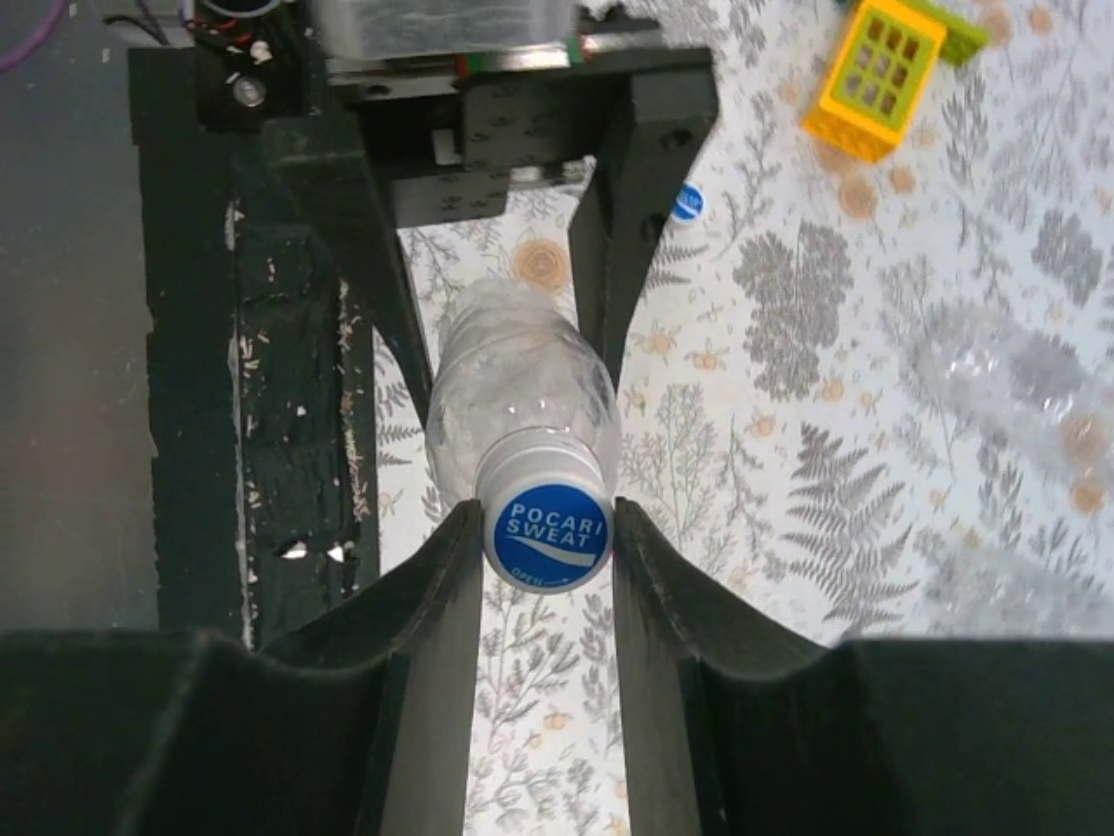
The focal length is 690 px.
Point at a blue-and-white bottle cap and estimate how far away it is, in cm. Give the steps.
Pixel: (543, 495)
Endpoints: (543, 431), (543, 593)
Size in the image = 593 - 431 = 162 px
Actual size ≈ 3.6 cm
Distance from the camera = focal length * actual size / size in the image = 690 * 3.6 / 162 = 15.3 cm
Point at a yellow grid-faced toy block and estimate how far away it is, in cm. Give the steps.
Pixel: (864, 108)
Endpoints: (836, 59), (919, 99)
Size in the image = sqrt((919 - 836)^2 + (99 - 59)^2) = 92 px
Actual size ≈ 6.4 cm
Distance from the camera = focal length * actual size / size in the image = 690 * 6.4 / 92 = 48.0 cm
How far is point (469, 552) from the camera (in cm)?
10.8
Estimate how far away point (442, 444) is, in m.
0.19
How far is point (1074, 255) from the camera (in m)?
0.52
